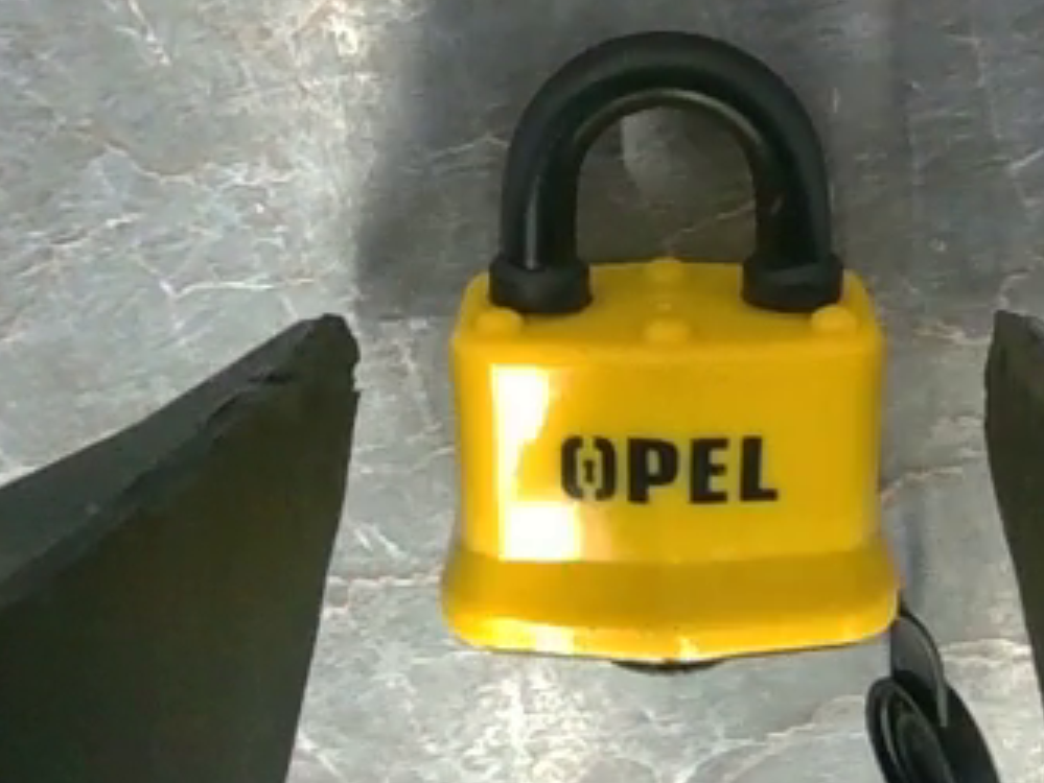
[INFO] width (the yellow padlock) (mm): 43
[INFO] true length of the yellow padlock (mm): 64
[INFO] the yellow padlock camera range (mm): 138
